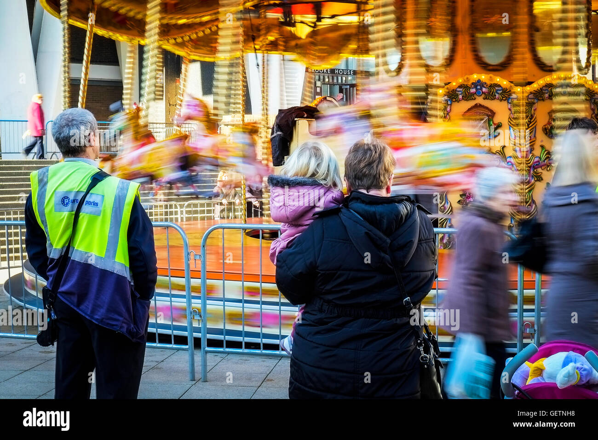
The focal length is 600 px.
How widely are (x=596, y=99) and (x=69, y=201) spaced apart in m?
6.37

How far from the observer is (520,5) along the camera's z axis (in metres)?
7.05

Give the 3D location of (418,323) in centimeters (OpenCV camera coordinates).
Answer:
(49, 42, 246)

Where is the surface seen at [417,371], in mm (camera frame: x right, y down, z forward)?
(471, 600, 2393)

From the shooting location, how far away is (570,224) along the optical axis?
2875mm

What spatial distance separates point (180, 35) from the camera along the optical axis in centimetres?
1015

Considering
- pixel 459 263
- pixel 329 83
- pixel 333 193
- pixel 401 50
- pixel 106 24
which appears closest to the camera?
pixel 333 193

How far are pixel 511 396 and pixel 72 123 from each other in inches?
101

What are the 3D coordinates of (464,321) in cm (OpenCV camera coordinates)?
(84, 52, 308)

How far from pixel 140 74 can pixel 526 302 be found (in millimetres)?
23714

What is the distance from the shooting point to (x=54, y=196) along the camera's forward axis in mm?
2885

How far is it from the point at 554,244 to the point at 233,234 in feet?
23.8

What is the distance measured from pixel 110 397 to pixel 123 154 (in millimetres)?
4794

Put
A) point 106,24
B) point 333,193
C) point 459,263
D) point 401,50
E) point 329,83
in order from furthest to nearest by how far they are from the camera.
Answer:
point 329,83 → point 106,24 → point 401,50 → point 459,263 → point 333,193

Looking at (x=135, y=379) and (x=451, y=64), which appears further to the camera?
(x=451, y=64)

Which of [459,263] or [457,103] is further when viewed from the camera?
[457,103]

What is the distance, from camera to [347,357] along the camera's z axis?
2297mm

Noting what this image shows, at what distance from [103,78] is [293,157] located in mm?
25752

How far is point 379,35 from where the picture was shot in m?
6.12

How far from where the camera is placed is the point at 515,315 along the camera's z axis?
4.94m

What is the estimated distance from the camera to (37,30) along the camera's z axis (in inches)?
950

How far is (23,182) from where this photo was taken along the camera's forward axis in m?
16.8

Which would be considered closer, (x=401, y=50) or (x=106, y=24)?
(x=401, y=50)
